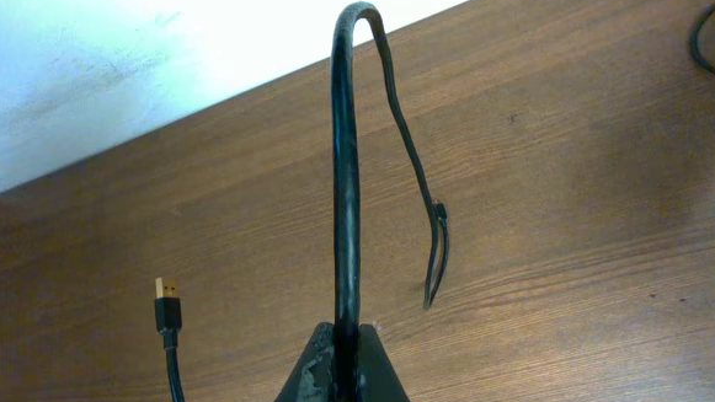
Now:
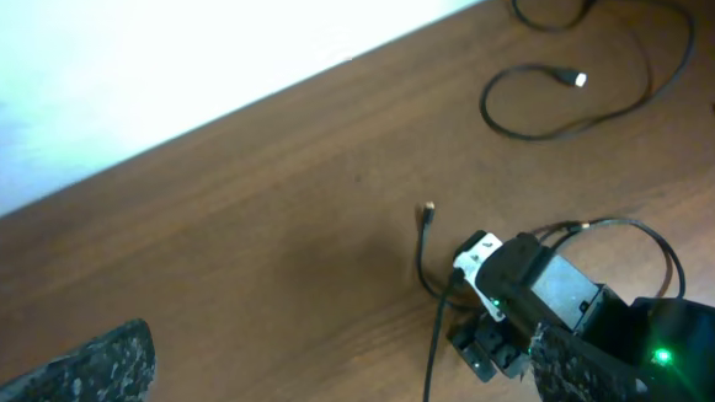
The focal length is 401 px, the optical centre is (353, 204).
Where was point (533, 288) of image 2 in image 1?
moved
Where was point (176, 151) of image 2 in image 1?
[319, 74]
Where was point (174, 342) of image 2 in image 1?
[303, 260]
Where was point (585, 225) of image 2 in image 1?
out of view
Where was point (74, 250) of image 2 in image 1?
[221, 161]
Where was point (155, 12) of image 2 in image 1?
out of view
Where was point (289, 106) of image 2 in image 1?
[441, 31]
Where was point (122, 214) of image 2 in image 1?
[264, 132]
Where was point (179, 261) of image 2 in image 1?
[313, 183]
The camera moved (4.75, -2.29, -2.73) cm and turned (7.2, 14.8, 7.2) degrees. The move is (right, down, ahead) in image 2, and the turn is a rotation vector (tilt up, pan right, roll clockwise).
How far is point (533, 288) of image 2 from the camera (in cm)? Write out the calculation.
Same point in image 1: it moved, so can't triangulate
Estimated depth ≈ 27.2 cm
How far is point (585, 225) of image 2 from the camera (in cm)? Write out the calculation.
Same point in image 1: out of view, so can't triangulate
Estimated depth ≈ 53.2 cm
